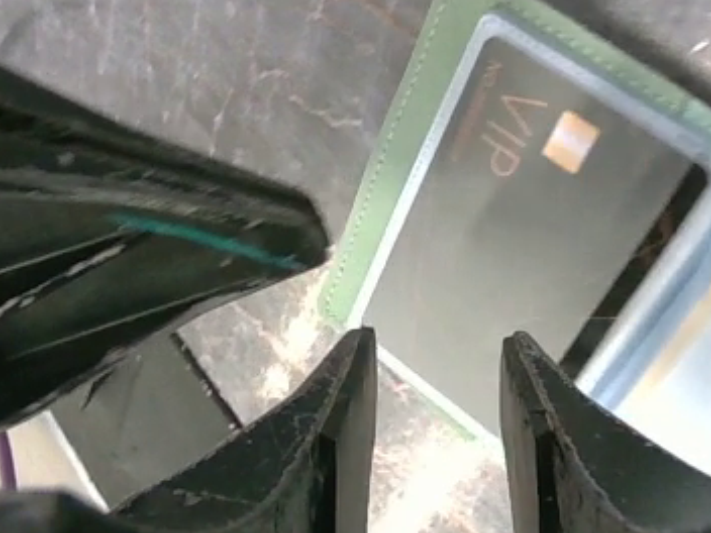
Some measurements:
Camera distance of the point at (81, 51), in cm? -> 32.5 centimeters.
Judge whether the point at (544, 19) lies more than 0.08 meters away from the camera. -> Yes.
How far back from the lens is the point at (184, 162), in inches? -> 6.1 inches.
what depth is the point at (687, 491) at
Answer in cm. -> 7.2 centimeters.
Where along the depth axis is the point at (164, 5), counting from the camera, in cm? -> 27.8 centimeters.
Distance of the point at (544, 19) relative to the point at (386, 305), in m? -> 0.093 meters.
